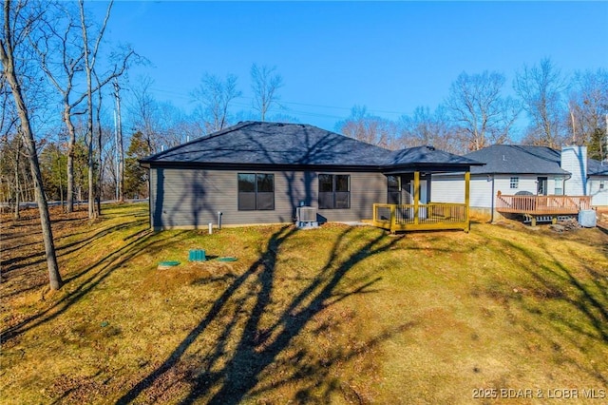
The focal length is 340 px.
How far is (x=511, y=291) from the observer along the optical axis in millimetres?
9469

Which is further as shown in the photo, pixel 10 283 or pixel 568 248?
pixel 568 248

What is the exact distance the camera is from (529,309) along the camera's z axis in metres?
8.55

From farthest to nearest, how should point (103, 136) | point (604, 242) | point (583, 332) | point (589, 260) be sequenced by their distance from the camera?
point (103, 136) → point (604, 242) → point (589, 260) → point (583, 332)

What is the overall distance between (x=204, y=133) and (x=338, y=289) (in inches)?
1581

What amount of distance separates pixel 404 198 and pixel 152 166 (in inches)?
429

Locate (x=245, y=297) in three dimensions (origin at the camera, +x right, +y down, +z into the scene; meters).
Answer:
(-1.44, 2.33, 8.36)

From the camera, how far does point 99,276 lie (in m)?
9.45

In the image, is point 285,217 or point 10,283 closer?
point 10,283

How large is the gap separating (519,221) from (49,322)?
20.3 meters

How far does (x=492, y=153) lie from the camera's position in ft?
70.8

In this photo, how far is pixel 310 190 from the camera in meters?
14.7

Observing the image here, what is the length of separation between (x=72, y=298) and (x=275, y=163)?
813 centimetres

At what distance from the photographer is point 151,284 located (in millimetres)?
8609

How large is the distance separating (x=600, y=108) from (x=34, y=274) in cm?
4677

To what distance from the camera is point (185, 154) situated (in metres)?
13.3

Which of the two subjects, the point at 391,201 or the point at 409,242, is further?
the point at 391,201

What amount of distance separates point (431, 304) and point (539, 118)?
1512 inches

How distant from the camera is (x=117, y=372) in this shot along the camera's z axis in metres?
5.89

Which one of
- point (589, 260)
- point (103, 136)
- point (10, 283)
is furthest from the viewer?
point (103, 136)

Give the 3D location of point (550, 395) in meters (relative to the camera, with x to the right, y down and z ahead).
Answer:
(4.21, 3.28, 5.80)

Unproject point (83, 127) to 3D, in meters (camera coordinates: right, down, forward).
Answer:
(-19.97, -6.74, 30.70)

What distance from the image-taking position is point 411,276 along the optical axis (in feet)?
32.8
